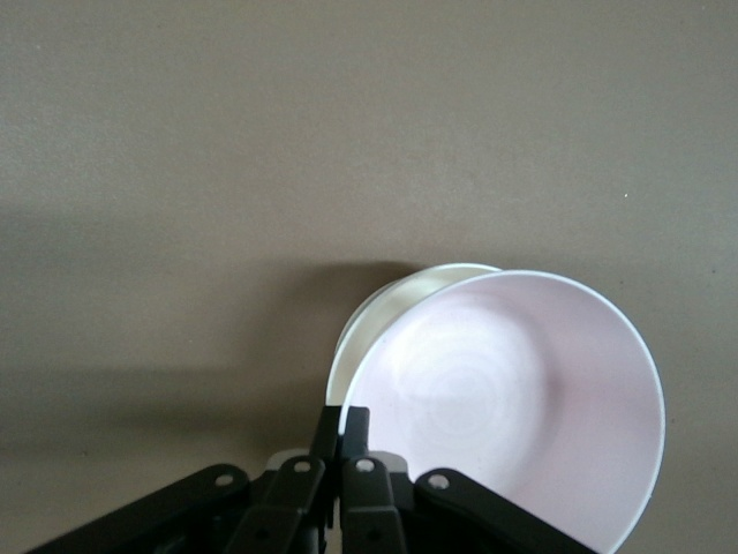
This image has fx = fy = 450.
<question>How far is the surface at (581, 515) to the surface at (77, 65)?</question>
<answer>~26.0 centimetres</answer>
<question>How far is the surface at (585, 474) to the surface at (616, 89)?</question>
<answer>~20.1 centimetres</answer>
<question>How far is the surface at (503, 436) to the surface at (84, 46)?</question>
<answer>~23.3 centimetres</answer>
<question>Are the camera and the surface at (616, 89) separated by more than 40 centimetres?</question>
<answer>no</answer>
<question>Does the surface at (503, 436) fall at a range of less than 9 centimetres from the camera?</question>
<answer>no</answer>
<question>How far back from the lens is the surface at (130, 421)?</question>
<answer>~20.2 centimetres</answer>
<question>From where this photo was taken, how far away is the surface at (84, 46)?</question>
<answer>~17.9 centimetres</answer>
